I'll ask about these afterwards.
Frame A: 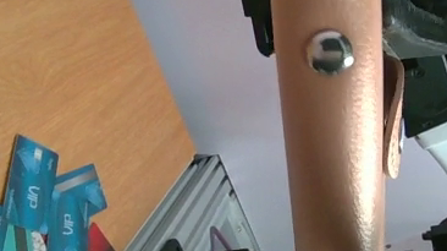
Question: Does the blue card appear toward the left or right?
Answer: Left.

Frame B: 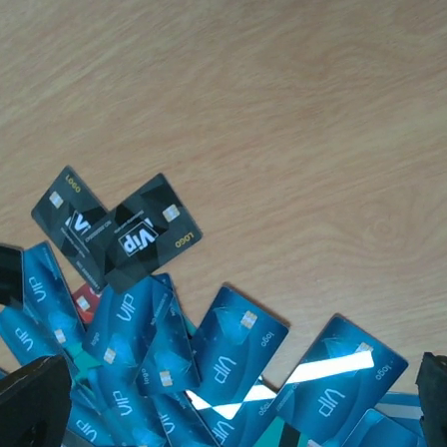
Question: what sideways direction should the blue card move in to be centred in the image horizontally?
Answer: Left.

